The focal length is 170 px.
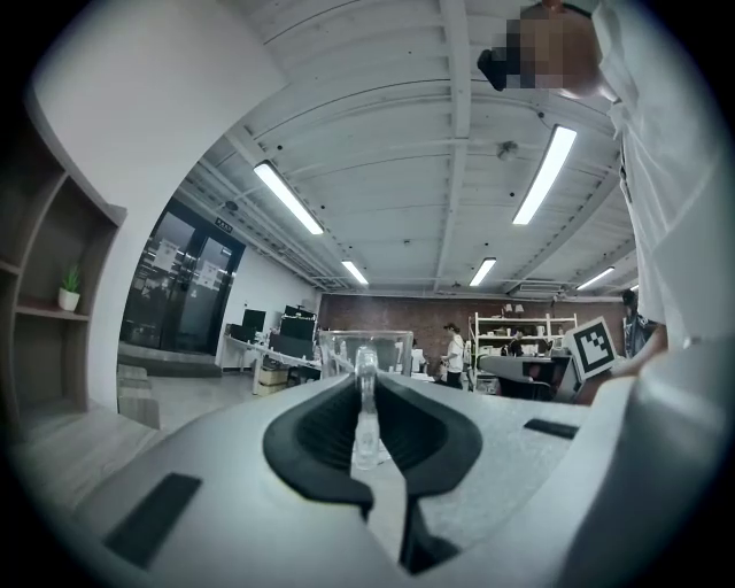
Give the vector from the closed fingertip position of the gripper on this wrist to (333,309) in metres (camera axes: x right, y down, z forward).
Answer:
(-1.025, 0.508, 5.283)

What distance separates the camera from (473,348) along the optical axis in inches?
145.79

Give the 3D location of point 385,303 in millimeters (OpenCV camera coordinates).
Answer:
(564, 352, 5028)

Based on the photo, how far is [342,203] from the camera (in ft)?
7.444

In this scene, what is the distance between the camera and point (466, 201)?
6.215 feet

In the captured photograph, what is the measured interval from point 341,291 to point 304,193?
11.555 feet

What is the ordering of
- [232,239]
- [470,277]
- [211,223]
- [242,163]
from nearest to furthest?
1. [242,163]
2. [211,223]
3. [232,239]
4. [470,277]

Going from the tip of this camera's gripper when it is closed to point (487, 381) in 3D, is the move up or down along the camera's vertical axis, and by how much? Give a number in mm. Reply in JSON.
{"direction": "down", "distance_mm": 1974}

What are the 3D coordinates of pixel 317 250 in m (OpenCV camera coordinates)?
(-1.049, -0.887, 3.643)

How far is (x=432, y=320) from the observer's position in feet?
14.874

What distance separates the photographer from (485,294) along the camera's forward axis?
4.321 m

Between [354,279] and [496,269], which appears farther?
[354,279]

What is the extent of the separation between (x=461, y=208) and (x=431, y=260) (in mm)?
1528

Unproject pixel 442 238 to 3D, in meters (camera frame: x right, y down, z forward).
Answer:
(1.214, -0.847, 2.557)

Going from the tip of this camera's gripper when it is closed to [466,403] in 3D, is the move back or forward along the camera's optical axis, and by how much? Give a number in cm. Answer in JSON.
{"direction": "back", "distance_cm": 4.8}

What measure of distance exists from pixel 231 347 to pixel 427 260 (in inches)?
174.86

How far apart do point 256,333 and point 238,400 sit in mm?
1077

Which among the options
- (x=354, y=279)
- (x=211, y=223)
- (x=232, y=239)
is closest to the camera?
(x=211, y=223)

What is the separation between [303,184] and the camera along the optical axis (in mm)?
1960

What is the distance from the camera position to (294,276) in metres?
4.662

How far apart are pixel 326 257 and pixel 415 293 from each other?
2620 millimetres

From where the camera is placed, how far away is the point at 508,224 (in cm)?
207.9

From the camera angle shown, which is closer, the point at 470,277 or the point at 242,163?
the point at 242,163

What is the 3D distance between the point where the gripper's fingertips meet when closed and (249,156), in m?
2.257

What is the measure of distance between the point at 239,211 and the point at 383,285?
3.994m

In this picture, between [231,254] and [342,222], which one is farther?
[231,254]

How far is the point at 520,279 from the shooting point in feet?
10.773
